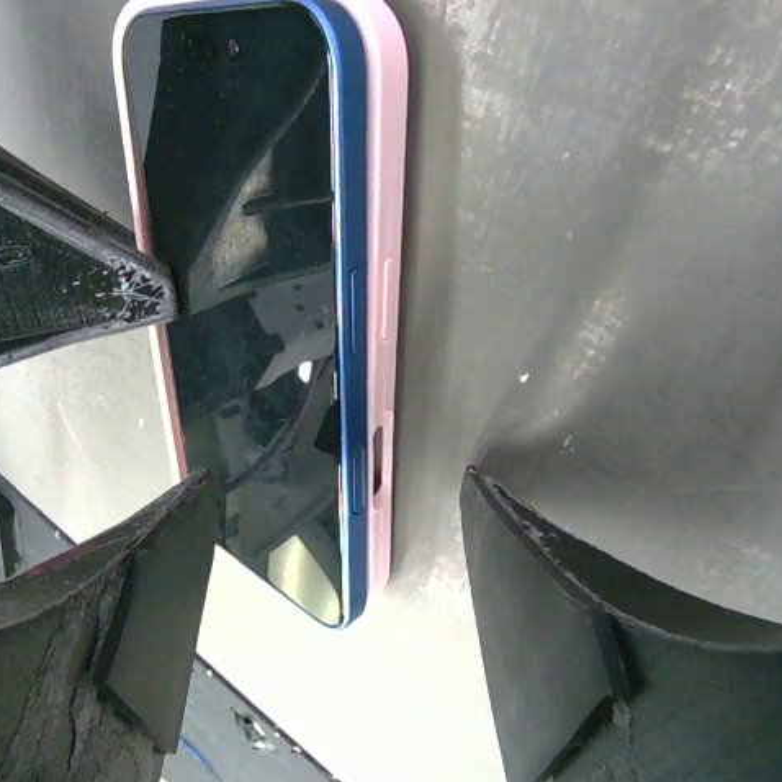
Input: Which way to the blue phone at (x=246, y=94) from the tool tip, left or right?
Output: left
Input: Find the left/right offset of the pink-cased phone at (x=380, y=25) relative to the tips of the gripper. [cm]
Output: 0.8 to the right
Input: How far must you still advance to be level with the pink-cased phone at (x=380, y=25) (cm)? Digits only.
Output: 4.2
